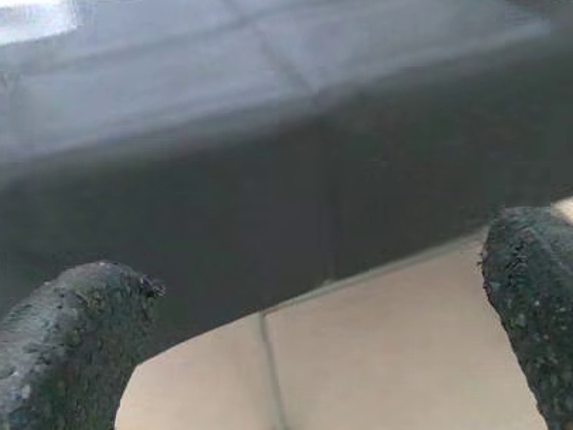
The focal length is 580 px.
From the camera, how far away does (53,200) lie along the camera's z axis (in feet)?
0.68

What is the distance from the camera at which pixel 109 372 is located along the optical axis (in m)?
0.08

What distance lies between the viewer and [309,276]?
0.923 ft

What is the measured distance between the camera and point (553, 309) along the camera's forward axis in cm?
7.9

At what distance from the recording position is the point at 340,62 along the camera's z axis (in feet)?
0.80

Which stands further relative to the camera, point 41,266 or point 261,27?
point 261,27

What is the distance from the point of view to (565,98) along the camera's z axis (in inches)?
10.66

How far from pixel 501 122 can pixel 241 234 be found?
0.13 meters

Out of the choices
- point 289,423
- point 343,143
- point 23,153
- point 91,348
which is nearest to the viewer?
point 91,348

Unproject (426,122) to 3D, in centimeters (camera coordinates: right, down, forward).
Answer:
(6.1, -4.0, 25.1)

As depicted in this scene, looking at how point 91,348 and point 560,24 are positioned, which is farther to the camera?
point 560,24

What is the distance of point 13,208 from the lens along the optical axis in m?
0.20

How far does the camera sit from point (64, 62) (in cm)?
24.4

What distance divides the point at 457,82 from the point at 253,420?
0.71m

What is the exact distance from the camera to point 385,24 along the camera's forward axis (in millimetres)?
263

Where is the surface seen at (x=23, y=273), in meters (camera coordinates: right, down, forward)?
(-0.100, 0.022, 0.216)

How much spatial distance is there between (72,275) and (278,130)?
0.15 metres

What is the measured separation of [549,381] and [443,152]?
7.65 inches

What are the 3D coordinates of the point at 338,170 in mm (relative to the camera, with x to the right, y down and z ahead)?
(23, -19, 249)

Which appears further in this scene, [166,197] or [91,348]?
[166,197]

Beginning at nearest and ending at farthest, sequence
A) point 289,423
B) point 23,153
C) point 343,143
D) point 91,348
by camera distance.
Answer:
point 91,348 < point 23,153 < point 343,143 < point 289,423

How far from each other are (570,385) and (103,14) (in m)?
0.26

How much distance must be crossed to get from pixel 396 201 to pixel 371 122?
0.155 feet
